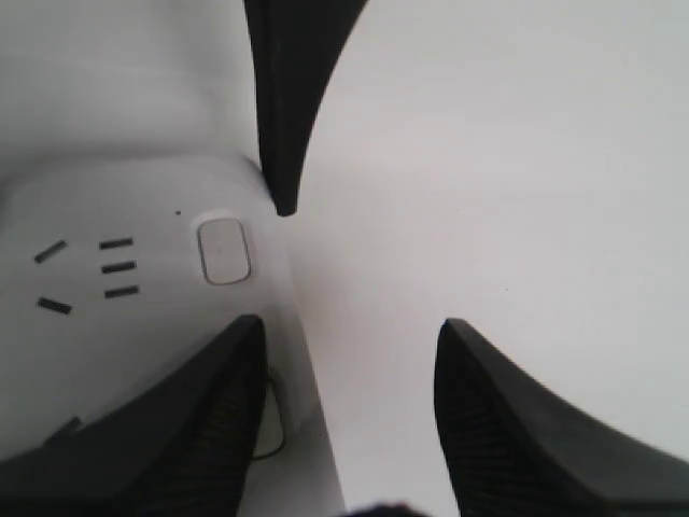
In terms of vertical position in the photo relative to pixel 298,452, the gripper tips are further up.
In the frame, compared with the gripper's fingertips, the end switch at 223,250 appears higher.
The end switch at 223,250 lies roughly 4 centimetres from the fingertips.
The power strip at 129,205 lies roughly 7 centimetres from the fingertips.
